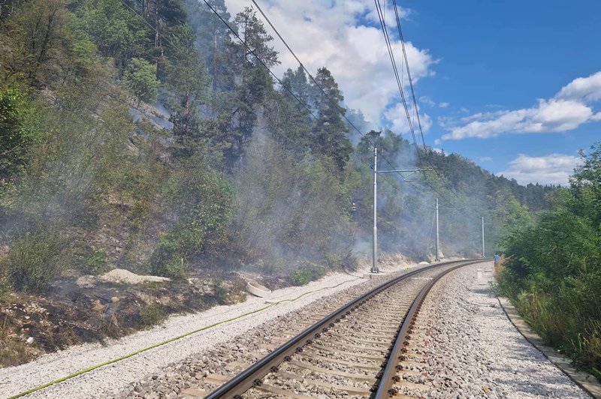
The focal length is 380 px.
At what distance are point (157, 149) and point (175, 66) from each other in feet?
40.2

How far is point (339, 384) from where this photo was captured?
5441mm

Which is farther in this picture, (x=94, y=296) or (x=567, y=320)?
(x=94, y=296)

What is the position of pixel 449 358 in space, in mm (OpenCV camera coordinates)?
(2707, 2884, 6891)

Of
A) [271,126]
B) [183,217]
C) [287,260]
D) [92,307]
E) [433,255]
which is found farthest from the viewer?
[433,255]

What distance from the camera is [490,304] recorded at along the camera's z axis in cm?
1369

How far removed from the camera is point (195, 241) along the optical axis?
16250 millimetres

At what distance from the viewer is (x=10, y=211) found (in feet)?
34.2

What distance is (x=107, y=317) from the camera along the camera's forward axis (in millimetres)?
9438

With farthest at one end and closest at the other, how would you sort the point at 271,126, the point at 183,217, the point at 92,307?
the point at 271,126 → the point at 183,217 → the point at 92,307

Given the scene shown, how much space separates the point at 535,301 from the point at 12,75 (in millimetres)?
16327

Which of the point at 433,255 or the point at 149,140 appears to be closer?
the point at 149,140

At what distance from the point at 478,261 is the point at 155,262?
41470 mm

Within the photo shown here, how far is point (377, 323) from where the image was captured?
970 centimetres

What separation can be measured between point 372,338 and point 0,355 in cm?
712

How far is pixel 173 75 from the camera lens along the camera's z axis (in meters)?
31.9

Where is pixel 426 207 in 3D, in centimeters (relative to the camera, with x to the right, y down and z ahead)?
(2042, 128, 6159)

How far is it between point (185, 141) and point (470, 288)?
19.2m

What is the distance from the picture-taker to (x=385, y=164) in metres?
71.9

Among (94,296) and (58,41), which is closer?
(94,296)

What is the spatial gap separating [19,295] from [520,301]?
14342 millimetres

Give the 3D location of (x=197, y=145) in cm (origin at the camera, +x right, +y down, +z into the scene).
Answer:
(-684, -358, 2533)

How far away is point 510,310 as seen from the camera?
12.4 meters
